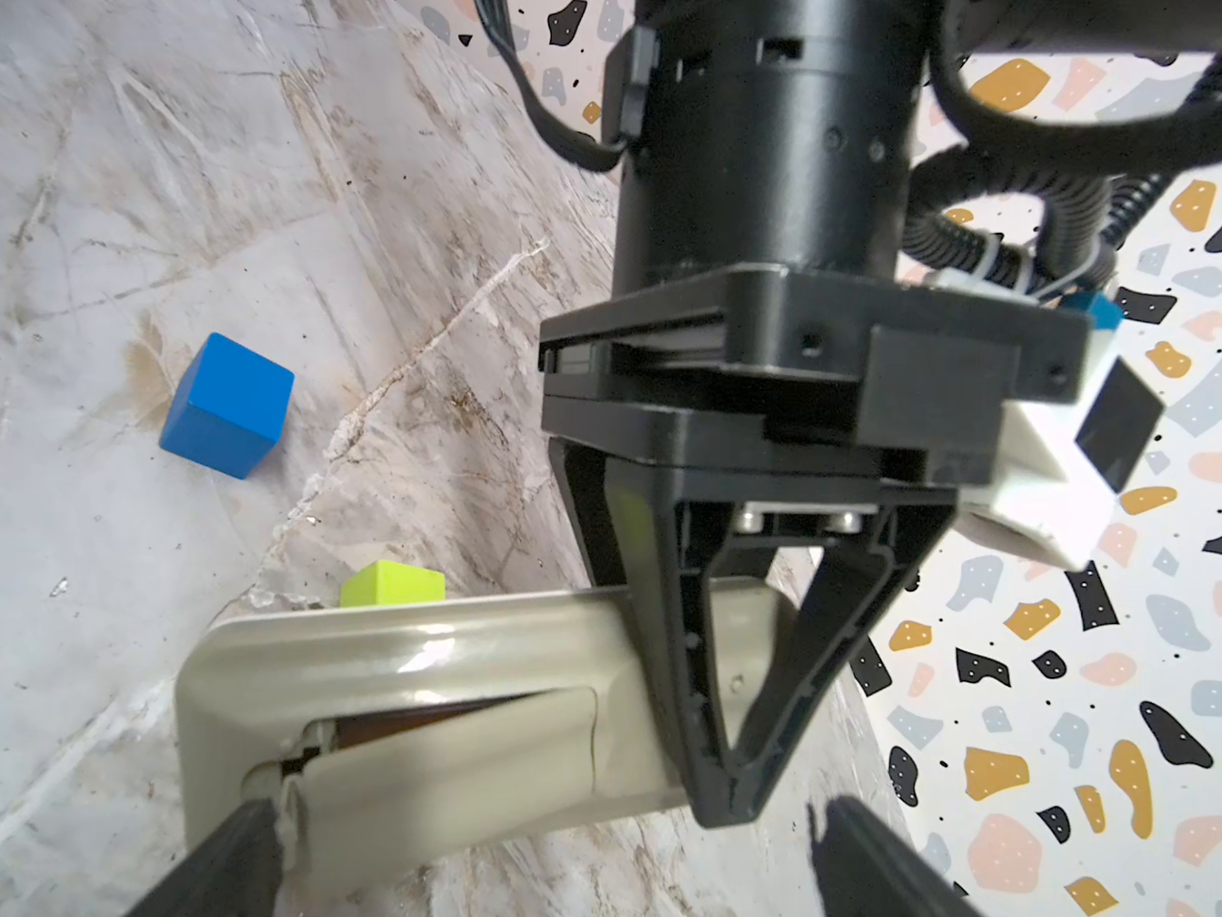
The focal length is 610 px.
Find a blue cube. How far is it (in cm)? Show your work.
Location: (235, 389)
Opposite edges: (207, 465), (253, 351)
Apparent span = √((253 - 207)² + (465 - 351)²) = 123 px
Physical span ≈ 4.0 cm
Distance = focal length × physical span / apparent span = 610 × 4.0 / 123 = 19.8 cm
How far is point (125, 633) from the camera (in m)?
0.182
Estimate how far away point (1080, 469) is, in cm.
14.5
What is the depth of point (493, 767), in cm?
12.0
